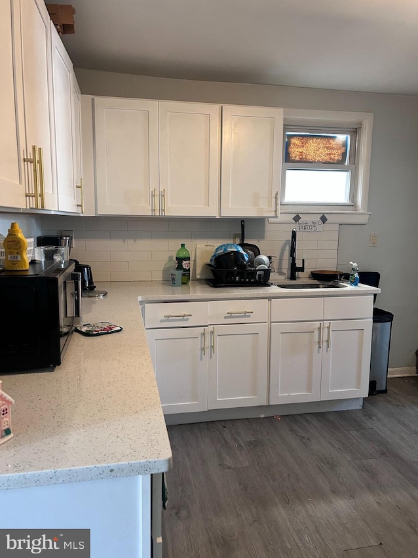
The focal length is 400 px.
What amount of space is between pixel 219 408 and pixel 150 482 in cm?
191

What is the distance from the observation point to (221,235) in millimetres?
3162

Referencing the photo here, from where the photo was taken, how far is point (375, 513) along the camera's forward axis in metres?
1.90

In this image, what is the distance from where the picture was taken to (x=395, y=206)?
11.2 feet

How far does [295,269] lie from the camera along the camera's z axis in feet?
10.5

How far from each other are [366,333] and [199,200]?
152 centimetres

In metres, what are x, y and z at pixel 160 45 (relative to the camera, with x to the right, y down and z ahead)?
(-0.29, -1.39, 2.40)

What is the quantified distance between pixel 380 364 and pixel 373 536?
1645 mm

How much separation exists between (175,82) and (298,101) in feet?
3.15

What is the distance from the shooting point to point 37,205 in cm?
135

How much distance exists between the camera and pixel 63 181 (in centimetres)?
189

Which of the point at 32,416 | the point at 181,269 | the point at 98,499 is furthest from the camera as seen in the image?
the point at 181,269

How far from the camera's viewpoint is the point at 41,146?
4.75ft

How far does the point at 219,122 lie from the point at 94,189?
955mm

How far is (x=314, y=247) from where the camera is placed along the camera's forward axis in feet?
10.9

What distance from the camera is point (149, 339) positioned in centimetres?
254

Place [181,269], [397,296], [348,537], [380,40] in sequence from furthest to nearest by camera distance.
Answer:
[397,296] → [181,269] → [380,40] → [348,537]

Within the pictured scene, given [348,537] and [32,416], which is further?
[348,537]

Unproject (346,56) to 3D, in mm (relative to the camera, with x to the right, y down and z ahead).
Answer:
(865, -1405, 2541)

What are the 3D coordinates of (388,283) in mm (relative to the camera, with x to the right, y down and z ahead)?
(1555, 40, 3498)

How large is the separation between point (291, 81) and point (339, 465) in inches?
103

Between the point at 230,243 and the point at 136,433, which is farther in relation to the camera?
the point at 230,243

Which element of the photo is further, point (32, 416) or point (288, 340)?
point (288, 340)
